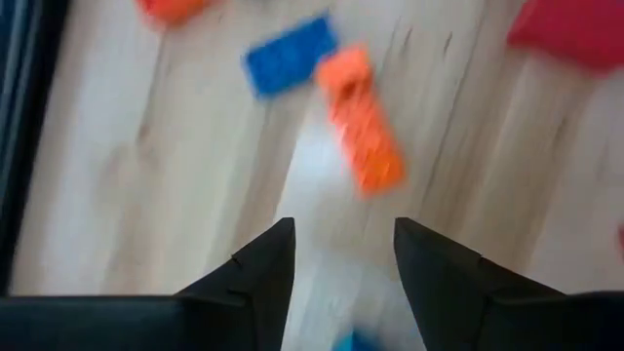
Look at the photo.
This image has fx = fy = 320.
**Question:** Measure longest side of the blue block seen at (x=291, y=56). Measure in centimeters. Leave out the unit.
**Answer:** 6

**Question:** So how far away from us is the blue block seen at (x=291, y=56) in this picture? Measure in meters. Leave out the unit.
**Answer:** 0.21

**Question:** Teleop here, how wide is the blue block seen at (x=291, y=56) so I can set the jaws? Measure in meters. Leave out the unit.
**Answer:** 0.04

